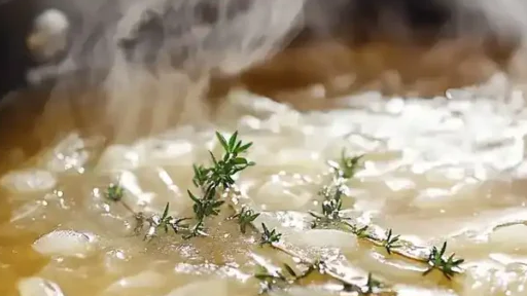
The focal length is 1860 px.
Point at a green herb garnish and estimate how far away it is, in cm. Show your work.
Position in the image: (365, 231)
Endpoints: (322, 187), (451, 276)
Size in the image = √((451 - 322)² + (276 - 187)²) = 157 px
Real size ≈ 3.7 cm
Distance = focal length · real size / size in the image = 1860 · 3.7 / 157 = 43.8 cm
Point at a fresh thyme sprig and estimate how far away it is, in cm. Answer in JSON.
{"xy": [269, 236], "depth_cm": 43.1}
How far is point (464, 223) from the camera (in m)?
0.446
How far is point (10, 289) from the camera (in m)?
0.425
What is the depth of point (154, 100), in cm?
52.5
